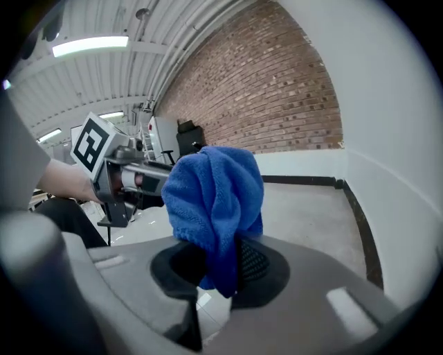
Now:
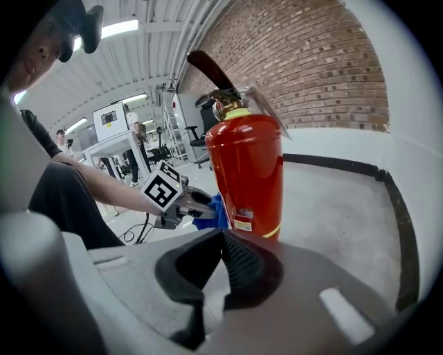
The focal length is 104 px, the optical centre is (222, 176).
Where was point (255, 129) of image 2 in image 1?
moved
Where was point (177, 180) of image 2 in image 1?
moved
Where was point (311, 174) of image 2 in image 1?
[276, 191]
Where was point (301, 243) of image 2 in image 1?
hidden
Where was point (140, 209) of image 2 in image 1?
moved
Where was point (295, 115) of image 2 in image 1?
[261, 142]
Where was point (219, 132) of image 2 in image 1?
moved
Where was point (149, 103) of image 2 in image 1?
[124, 121]
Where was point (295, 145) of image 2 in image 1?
[262, 167]
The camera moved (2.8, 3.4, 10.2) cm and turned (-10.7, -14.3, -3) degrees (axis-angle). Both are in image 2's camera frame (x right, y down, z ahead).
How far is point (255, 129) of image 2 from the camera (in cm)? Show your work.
Same point in image 1: it moved, so can't triangulate
Estimated depth ≈ 11.8 cm
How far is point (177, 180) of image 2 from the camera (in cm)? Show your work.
Same point in image 1: it moved, so can't triangulate
Estimated depth ≈ 21.4 cm
